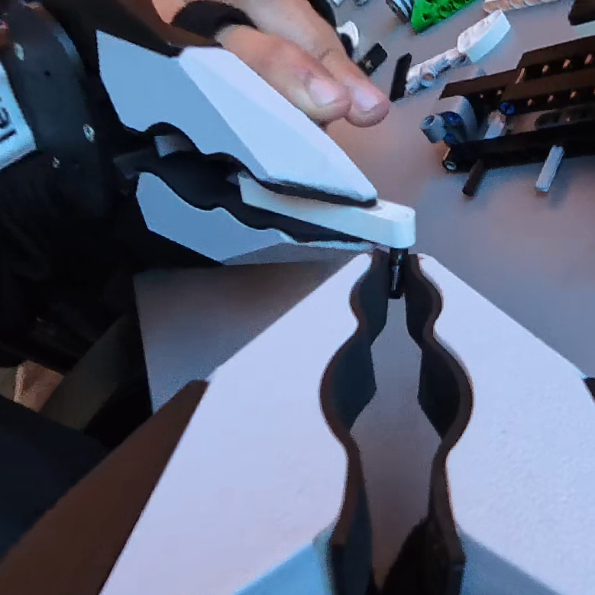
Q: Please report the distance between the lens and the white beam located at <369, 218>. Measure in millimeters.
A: 151 mm.
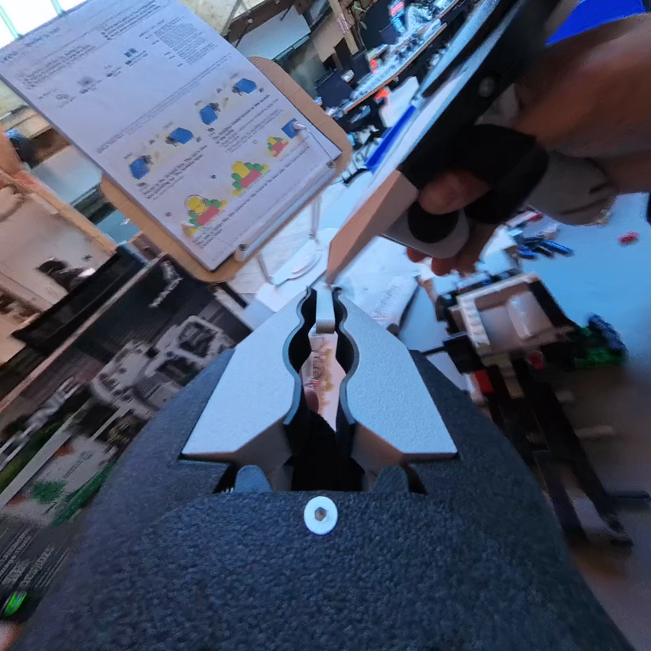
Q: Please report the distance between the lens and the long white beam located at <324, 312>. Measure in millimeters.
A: 119 mm.
